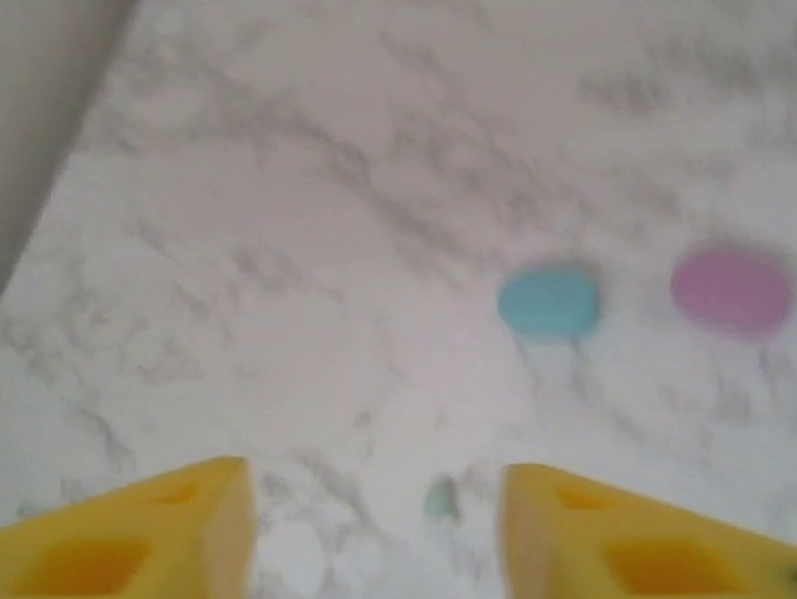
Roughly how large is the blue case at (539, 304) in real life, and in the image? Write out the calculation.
True size ~ 6.1 cm
Endpoints: (498, 304), (600, 304)
Size in pixels = 600 - 498 = 102 px
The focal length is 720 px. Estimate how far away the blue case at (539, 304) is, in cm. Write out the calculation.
Depth = focal length * true size / size in pixels = 720 * 6.1 / 102 = 43.1 cm
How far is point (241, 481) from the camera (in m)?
0.086
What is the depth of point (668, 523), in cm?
7.2
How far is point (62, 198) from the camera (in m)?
0.760
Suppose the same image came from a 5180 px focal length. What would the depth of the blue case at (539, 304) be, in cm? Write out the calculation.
Depth = focal length * true size / size in pixels = 5180 * 6.1 / 102 = 309.8 cm
